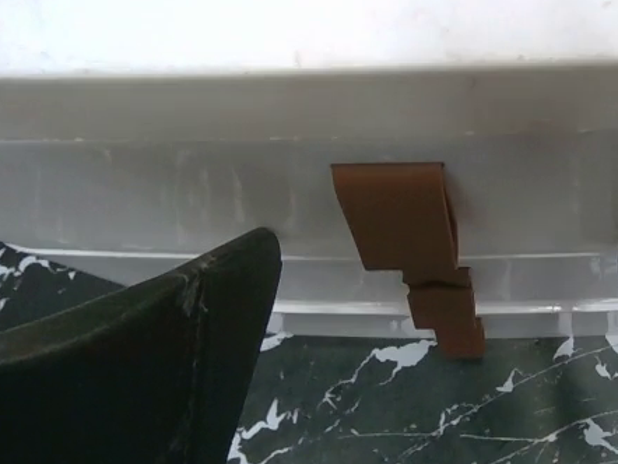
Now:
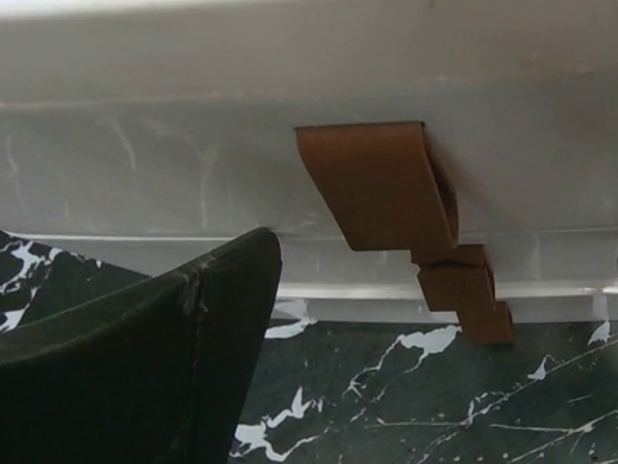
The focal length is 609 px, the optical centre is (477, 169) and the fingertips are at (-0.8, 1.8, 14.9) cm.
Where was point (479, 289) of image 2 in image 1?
[463, 306]
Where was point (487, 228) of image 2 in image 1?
[480, 252]
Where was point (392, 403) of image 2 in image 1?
[365, 414]
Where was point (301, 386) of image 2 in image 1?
[276, 398]
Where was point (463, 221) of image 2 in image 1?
[461, 246]
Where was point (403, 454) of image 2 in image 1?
out of view
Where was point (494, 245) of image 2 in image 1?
[477, 268]
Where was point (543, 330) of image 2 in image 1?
[511, 345]
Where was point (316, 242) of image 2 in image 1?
[302, 262]
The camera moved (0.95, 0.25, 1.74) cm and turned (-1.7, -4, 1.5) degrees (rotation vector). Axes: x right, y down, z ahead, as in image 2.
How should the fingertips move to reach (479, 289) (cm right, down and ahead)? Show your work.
Match in image 1: (463, 306)
Lens distortion: small
Without the rotation = (463, 306) rotated by (1.7, 4, -1.5) degrees = (509, 287)
Parallax in x = 509 - 479 = 30 px
Pixels from centre = 509 - 477 = 32 px
Depth = (focal length × move right - pixels from centre × move ahead) / parallax = (609 × 0.95 - 32 × 1.74) / 30 = (578.55 - 55.68) / 30 = 522.87 / 30 = 17.4 cm
Right of the camera = (x - centre x) × depth / focal length = (479 - 477) × 17.4 / 609 = 0.1 cm
Down from the camera = (y - centre y) × depth / focal length = (289 - 169) × 17.4 / 609 = 3.4 cm
Offset = (right, down, depth) - fingertips = (0.1, 3.4, 17.4) - (-0.8, 1.8, 14.9) = (0.9, 1.6, 2.5) cm
Between the fingers? no
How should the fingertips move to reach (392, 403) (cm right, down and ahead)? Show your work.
Match in image 1: (365, 414)
Lens distortion: small
Without the rotation = (365, 414) rotated by (1.7, 4, -1.5) degrees = (416, 393)
Parallax in x = 416 - 392 = 24 px
Pixels from centre = 416 - 477 = -61 px
Depth = (focal length × move right - pixels from centre × move ahead) / parallax = (609 × 0.95 - (-61) × 1.74) / 24 = (578.55 - (-106.14)) / 24 = 684.69 / 24 = 28.5 cm
Right of the camera = (x - centre x) × depth / focal length = (392 - 477) × 28.5 / 609 = -4.0 cm
Down from the camera = (y - centre y) × depth / focal length = (403 - 169) × 28.5 / 609 = 11.0 cm
Offset = (right, down, depth) - fingertips = (-4.0, 11.0, 28.5) - (-0.8, 1.8, 14.9) = (-3.2, 9.2, 13.6) cm
Between the fingers? no
